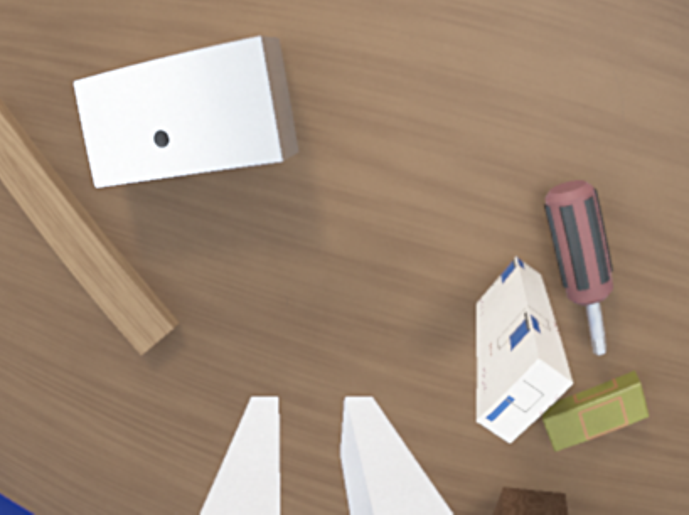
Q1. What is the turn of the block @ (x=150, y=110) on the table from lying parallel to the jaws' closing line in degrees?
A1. 12

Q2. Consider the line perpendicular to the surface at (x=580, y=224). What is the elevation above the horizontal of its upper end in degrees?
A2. 82

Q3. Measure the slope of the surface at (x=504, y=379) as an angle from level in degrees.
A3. 90

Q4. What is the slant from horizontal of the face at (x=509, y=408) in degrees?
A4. 1

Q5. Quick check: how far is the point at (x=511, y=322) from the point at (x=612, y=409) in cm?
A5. 10.7

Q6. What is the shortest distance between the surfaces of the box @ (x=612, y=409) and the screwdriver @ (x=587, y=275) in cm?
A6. 2.7

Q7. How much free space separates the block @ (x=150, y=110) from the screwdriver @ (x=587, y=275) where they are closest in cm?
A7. 12.0

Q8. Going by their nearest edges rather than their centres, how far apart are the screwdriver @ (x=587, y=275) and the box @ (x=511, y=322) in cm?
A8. 0.9

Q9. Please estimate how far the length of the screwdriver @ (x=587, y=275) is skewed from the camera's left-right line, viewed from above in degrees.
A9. 71

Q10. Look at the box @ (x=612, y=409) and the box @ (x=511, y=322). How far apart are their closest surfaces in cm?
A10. 5.9

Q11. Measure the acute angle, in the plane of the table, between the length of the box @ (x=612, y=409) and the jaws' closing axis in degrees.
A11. 30

